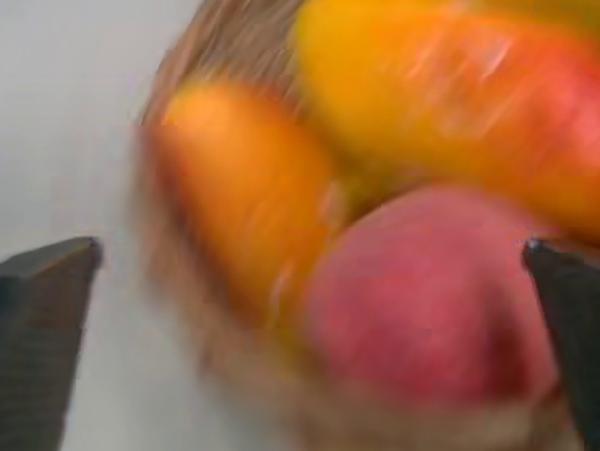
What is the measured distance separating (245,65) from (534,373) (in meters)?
0.16

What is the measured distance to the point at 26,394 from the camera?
0.07 metres

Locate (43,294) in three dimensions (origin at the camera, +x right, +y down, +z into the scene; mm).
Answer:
(-33, 9, 79)

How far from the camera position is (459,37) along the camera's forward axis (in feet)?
0.53

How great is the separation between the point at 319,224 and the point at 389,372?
0.06 m

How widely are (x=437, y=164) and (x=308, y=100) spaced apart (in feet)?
0.18

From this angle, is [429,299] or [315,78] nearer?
[429,299]

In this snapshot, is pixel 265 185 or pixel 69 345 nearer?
pixel 69 345

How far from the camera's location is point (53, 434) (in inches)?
3.24

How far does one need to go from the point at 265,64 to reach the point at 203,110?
2.19 inches

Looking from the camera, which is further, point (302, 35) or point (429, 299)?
point (302, 35)

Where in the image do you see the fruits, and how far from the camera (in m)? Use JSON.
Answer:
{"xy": [470, 138], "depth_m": 0.157}

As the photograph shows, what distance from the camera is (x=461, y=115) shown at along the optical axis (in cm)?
15.7

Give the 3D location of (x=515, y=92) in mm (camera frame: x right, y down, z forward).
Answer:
(51, -32, 151)

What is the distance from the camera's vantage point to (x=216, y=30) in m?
0.23

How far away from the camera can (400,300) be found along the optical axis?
137 millimetres

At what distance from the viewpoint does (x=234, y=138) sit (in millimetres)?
188

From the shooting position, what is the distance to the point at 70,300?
0.09 m
